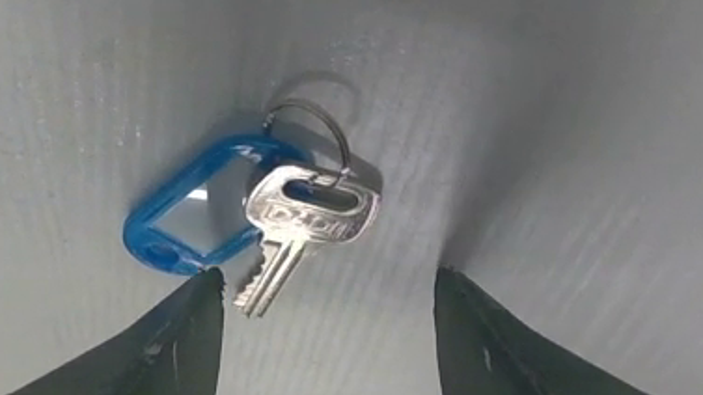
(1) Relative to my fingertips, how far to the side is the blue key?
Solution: 3.7 cm left
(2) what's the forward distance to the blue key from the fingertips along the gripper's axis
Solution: roughly 1.1 cm
